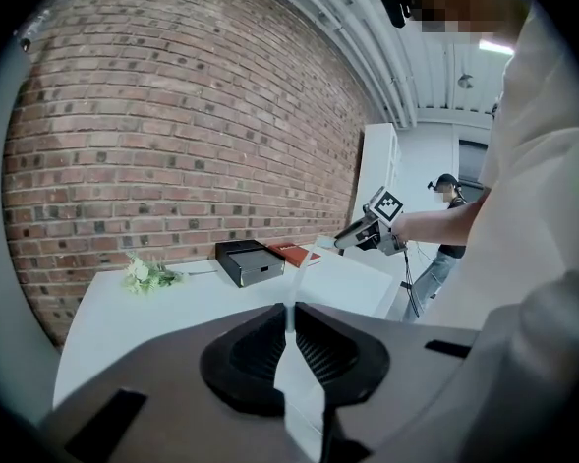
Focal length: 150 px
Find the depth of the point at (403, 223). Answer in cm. 30.2 centimetres
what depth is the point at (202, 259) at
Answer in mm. 599 millimetres
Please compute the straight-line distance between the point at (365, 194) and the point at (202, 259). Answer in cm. 137.0 centimetres
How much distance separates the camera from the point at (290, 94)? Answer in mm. 648 millimetres
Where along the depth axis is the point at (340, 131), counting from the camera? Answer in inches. 40.8 inches
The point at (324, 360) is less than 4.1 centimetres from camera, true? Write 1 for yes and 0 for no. 0
